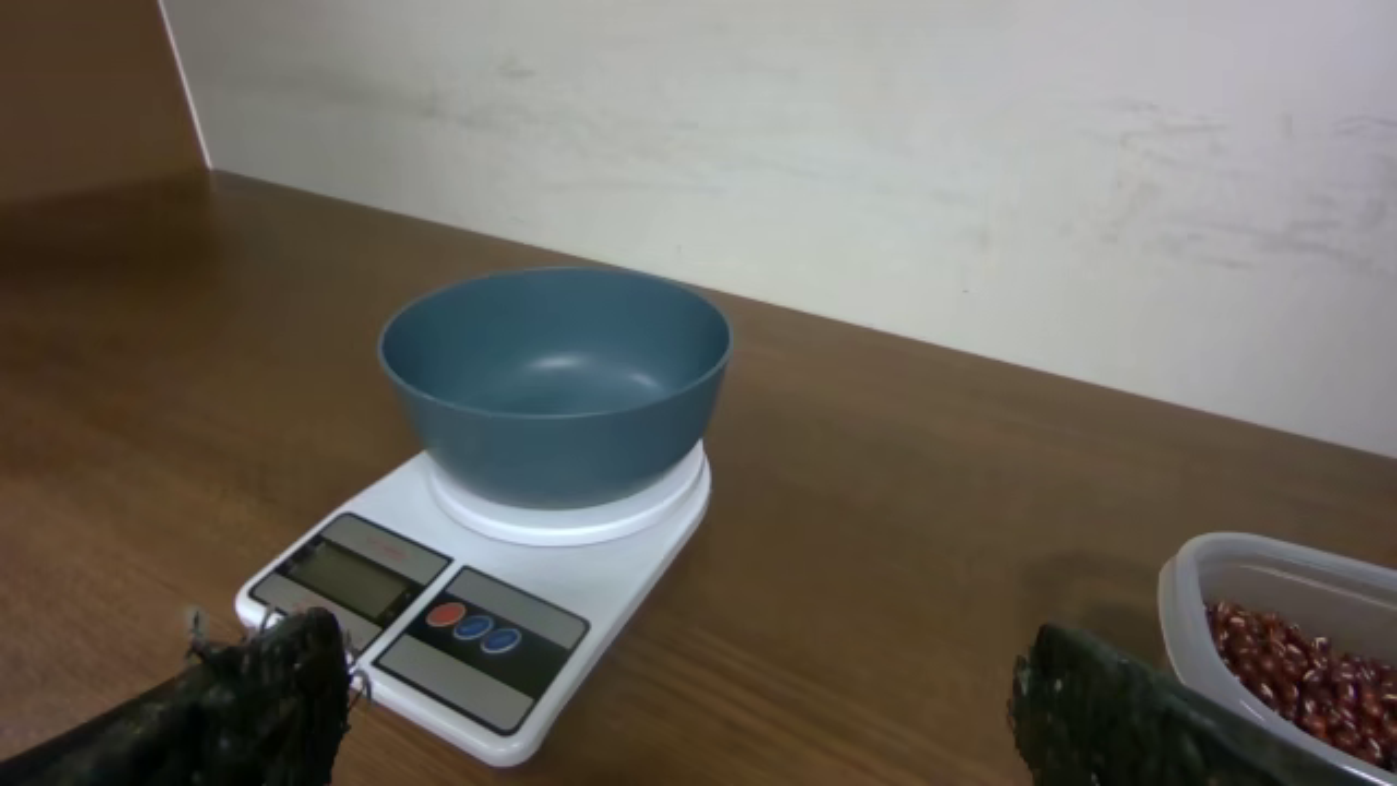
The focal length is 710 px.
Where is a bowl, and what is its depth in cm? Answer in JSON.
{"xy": [555, 363], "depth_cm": 42.4}
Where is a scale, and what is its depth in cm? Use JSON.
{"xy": [483, 592], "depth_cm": 30.4}
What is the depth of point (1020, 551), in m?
0.384
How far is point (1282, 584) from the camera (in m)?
0.281
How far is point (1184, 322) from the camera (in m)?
0.524
